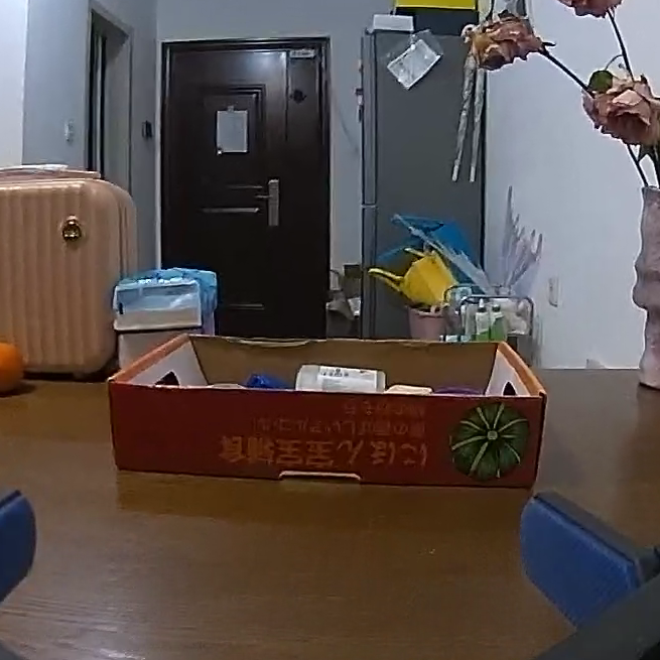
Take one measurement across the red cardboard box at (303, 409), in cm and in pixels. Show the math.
Real size ≈ 32.3 cm
Edges: (109, 404), (544, 416)
Apparent size = √((544 - 109)² + (416 - 404)²) = 435 px
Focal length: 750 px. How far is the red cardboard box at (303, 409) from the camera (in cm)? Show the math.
Depth = focal length · real size / apparent size = 750 · 32.3 / 435 = 55.7 cm
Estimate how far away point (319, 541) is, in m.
0.446
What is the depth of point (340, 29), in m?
4.951
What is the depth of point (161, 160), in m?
5.178
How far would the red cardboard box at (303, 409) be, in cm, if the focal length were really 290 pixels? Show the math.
Depth = focal length · real size / apparent size = 290 · 32.3 / 435 = 21.5 cm
